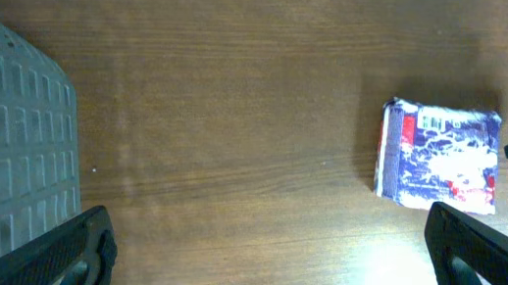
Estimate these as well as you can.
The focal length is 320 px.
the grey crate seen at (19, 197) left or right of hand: left
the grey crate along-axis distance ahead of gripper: 106mm
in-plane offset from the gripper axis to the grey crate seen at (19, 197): left 183mm, down 86mm
